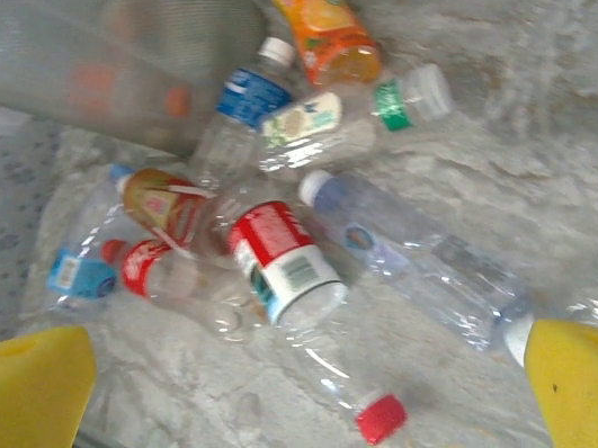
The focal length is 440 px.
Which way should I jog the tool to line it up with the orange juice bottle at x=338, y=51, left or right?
right
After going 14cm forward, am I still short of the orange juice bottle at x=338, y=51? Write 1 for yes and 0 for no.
1
